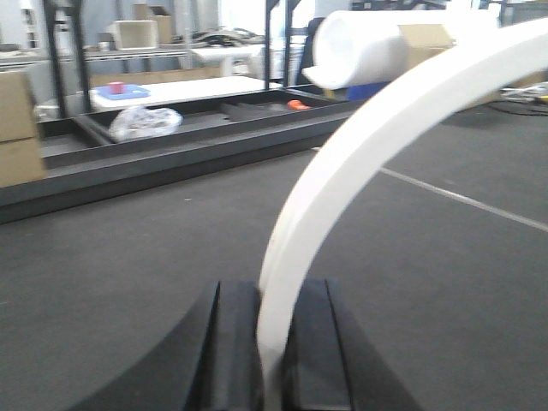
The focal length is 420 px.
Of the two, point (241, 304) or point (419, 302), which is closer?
point (241, 304)

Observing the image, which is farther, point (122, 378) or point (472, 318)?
point (472, 318)

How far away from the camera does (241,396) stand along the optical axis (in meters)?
0.079

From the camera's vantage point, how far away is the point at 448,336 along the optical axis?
0.564m

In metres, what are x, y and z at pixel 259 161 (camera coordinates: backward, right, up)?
(-1.202, -0.014, 0.069)

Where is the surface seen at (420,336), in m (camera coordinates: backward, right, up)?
(-0.563, 0.208, -0.201)

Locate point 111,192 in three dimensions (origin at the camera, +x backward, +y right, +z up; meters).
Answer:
(-0.924, -0.332, -0.015)

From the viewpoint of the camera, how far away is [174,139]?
1.061 m

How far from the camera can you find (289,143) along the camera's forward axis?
1.262m

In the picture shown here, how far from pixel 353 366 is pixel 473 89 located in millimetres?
60

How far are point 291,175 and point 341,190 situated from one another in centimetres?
99.1

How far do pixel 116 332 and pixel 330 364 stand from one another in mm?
561

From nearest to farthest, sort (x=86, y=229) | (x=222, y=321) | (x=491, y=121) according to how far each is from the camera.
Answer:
1. (x=222, y=321)
2. (x=86, y=229)
3. (x=491, y=121)

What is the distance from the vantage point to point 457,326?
580 mm

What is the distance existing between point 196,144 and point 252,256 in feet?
1.574

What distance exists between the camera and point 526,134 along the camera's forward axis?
139.0 centimetres

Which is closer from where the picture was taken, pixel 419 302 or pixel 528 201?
pixel 419 302

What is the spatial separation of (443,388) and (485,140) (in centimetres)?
105.9

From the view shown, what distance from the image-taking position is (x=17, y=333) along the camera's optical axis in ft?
1.887

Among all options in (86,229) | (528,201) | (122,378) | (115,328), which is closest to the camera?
(122,378)

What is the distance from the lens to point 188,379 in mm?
76

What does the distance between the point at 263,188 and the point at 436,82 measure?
0.926m

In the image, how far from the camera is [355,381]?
0.250 ft
